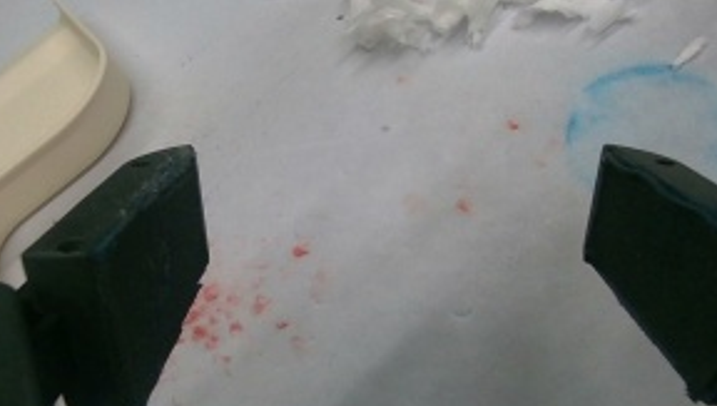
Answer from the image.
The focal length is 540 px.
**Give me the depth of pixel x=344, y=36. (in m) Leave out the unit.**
0.194

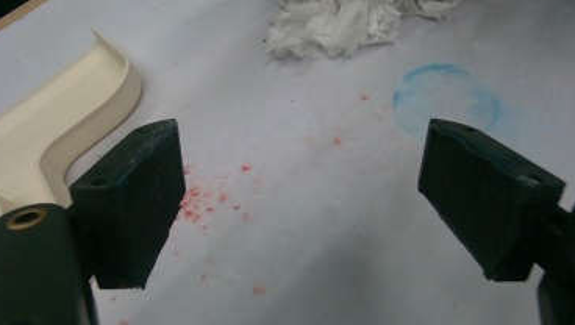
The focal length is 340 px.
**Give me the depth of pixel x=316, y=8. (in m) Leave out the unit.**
0.212

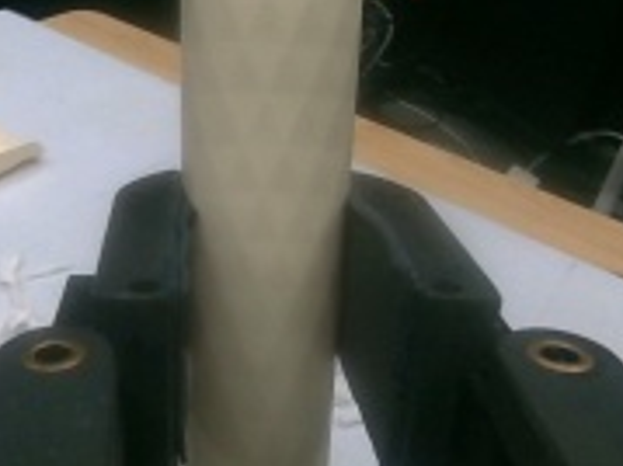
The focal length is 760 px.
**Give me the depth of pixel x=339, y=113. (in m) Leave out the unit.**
0.092

